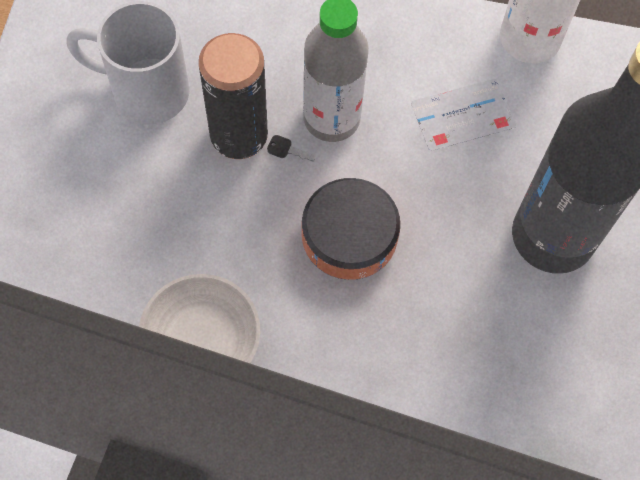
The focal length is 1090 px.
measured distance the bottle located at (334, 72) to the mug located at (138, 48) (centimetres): 22
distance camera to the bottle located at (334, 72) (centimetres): 89
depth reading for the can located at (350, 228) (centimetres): 93
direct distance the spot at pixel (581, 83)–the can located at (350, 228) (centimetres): 28
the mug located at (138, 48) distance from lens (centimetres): 100
